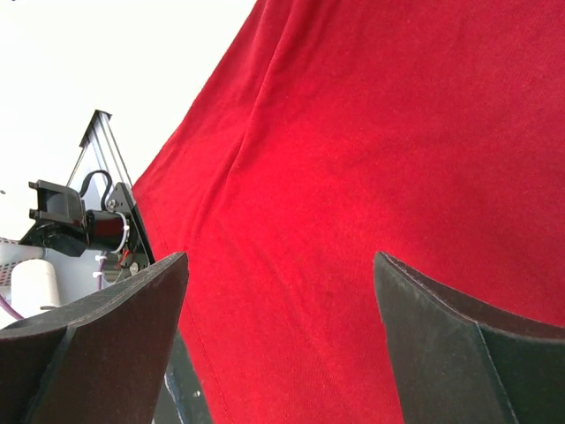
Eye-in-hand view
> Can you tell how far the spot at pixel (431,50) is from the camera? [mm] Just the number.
275
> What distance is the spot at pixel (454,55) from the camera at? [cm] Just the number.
26
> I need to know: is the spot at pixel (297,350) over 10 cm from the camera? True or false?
true
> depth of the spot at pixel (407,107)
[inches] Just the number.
11
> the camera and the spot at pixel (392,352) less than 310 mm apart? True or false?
true
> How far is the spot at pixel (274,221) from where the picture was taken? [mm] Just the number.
355
